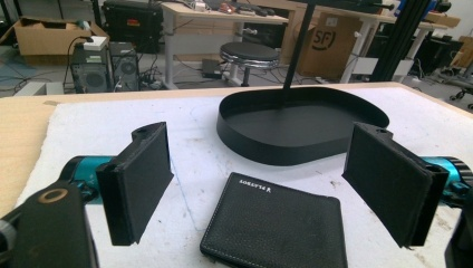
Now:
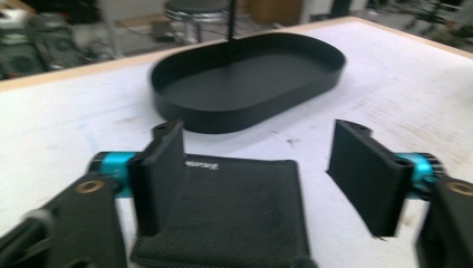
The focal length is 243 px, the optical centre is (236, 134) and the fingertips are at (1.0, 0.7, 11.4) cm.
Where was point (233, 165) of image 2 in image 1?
[284, 192]
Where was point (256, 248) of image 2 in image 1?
[302, 261]
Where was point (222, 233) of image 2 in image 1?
[274, 244]
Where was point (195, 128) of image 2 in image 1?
[251, 156]
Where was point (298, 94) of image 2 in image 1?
[343, 143]
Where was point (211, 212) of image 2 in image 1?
[265, 225]
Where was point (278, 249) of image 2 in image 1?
[321, 266]
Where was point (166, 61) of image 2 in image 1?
[231, 98]
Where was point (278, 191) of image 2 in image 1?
[322, 220]
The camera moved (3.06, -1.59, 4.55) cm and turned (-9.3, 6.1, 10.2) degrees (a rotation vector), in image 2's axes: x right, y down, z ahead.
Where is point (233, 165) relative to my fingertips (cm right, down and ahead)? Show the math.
In image 1: (284, 192)
Lens distortion: small
Without the rotation = (284, 192) rotated by (9.3, -6.1, -10.2) degrees = (263, 144)
Disparity in x = 263 - 233 = 30 px
Pixels from centre = 263 - 236 = 27 px
Depth = (focal length · move right - pixels from centre · move ahead) / disparity = (243 · 3.06 - 27 · 4.55) / 30 = (743.58 - 122.85) / 30 = 620.73 / 30 = 20.7 cm
Right of the camera = (x - centre x) · depth / focal length = (233 - 236) · 20.7 / 243 = -0.3 cm
Down from the camera = (y - centre y) · depth / focal length = (165 - 134) · 20.7 / 243 = 2.6 cm
From the fingertips = (right, down, depth) - fingertips = (-0.3, 2.6, 20.7) - (1.0, 0.7, 11.4) = (-1.3, 1.9, 9.3) cm
Would closing now pinch that exact spot? no
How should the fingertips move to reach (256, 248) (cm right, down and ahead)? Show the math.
In image 1: (302, 261)
Lens distortion: small
Without the rotation = (302, 261) rotated by (9.3, -6.1, -10.2) degrees = (288, 202)
Disparity in y = 202 - 248 = -46 px
Pixels from centre = 202 - 134 = 68 px
Depth = (focal length · move down - pixels from centre · move ahead) / disparity = (243 · (-1.59) - 68 · 4.55) / (-46) = (-386.37 - 309.4) / (-46) = -695.77 / (-46) = 15.1 cm
Right of the camera = (x - centre x) · depth / focal length = (256 - 236) · 15.1 / 243 = 1.2 cm
Down from the camera = (y - centre y) · depth / focal length = (248 - 134) · 15.1 / 243 = 7.1 cm
From the fingertips = (right, down, depth) - fingertips = (1.2, 7.1, 15.1) - (1.0, 0.7, 11.4) = (0.2, 6.4, 3.7) cm
Would closing now pinch that exact spot? no
